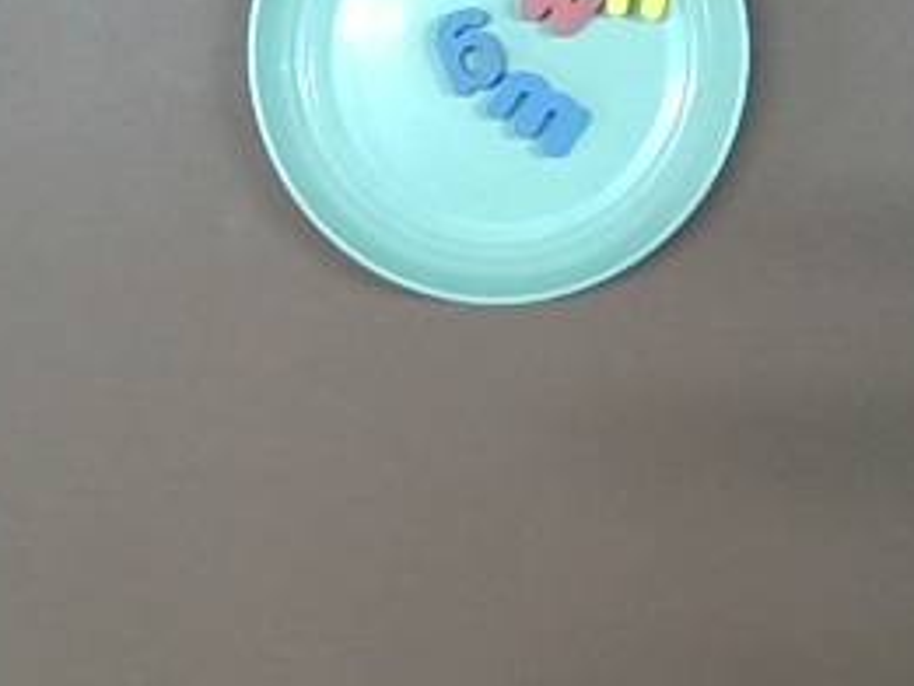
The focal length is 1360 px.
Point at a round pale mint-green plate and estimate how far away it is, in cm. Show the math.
Pixel: (355, 141)
Opposite edges: (248, 83), (749, 21)
Apparent size = √((749 - 248)² + (83 - 21)²) = 505 px
Actual size ≈ 20.2 cm
Depth = focal length × actual size / apparent size = 1360 × 20.2 / 505 = 54.4 cm
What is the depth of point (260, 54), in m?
0.546
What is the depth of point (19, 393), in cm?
59.3
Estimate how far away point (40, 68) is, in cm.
57.2
